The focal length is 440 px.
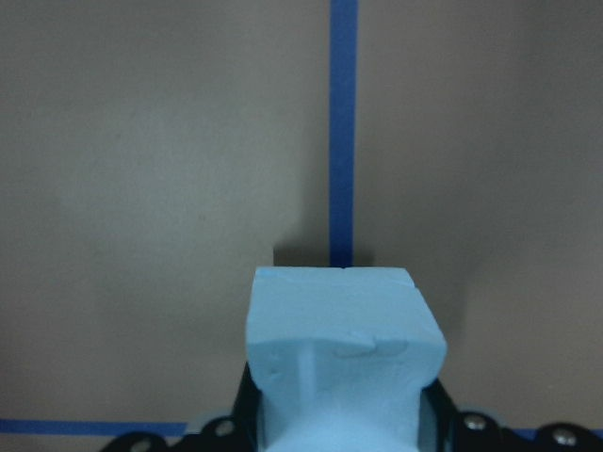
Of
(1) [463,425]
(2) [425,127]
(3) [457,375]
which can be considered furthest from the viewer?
(3) [457,375]

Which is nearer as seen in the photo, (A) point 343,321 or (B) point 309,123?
(A) point 343,321

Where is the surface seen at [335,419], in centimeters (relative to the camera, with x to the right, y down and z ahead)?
(1.0, 6.0, 13.5)

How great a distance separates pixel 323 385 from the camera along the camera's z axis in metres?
0.13

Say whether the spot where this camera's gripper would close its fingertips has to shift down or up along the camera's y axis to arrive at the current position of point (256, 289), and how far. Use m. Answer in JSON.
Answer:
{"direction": "up", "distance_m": 0.034}

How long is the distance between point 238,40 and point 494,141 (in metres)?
0.10

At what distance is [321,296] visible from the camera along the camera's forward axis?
15.6 cm

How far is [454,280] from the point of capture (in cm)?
19.3

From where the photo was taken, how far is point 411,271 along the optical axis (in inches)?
7.56

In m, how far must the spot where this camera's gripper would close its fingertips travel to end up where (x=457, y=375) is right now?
0.08

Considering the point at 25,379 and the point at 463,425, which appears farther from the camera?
the point at 25,379

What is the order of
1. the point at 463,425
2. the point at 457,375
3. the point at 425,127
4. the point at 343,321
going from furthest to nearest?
the point at 457,375 → the point at 425,127 → the point at 343,321 → the point at 463,425

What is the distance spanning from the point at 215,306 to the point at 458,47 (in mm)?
148

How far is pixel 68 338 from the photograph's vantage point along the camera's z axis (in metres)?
0.21

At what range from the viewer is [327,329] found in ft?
0.44

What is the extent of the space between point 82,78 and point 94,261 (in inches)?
3.10

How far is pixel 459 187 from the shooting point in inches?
7.01

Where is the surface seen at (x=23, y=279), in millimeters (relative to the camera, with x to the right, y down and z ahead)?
(-130, 25, 203)

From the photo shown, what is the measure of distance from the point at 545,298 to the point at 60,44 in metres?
0.23

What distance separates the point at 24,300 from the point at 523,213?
228 millimetres

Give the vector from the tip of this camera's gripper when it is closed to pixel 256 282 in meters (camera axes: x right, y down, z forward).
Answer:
(-0.029, -0.036, 0.005)

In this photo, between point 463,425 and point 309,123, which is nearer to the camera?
point 463,425

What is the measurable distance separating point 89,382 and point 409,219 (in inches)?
7.01

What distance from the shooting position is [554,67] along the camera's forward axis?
0.16m

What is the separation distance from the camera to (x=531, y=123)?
0.551ft

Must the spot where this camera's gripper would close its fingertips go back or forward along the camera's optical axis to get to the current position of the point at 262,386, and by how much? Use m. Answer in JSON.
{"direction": "back", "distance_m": 0.029}

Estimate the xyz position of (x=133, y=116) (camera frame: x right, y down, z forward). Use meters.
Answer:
(-0.068, -0.044, 0.174)
